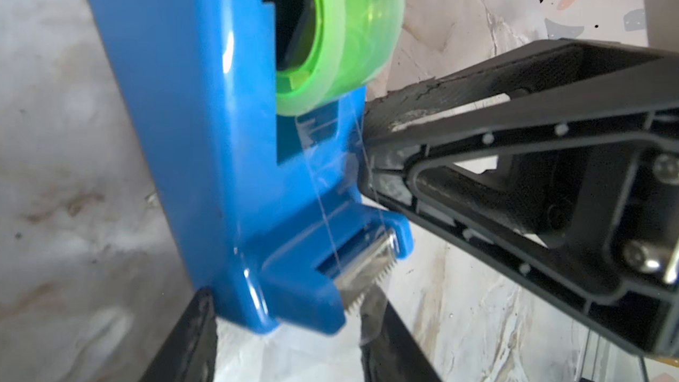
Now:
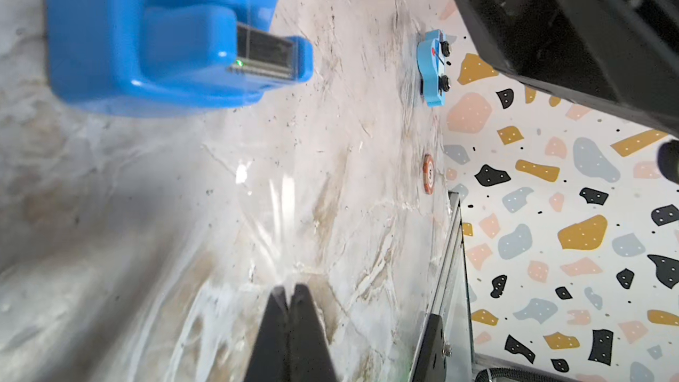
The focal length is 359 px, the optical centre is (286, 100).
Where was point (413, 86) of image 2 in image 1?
hidden
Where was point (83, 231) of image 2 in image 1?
out of view
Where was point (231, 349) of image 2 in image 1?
out of view
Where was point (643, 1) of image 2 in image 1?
moved
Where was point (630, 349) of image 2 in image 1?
out of view
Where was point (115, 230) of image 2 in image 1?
out of view
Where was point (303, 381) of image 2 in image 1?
on the gripper
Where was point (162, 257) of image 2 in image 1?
out of view
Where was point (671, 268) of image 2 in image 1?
out of view
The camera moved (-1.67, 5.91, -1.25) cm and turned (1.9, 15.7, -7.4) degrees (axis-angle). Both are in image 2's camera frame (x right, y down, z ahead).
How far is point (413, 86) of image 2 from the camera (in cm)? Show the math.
Same point in image 1: hidden, so can't triangulate
Depth ~ 35.8 cm
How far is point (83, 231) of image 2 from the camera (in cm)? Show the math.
Same point in image 1: out of view, so can't triangulate
Depth ~ 8.6 cm
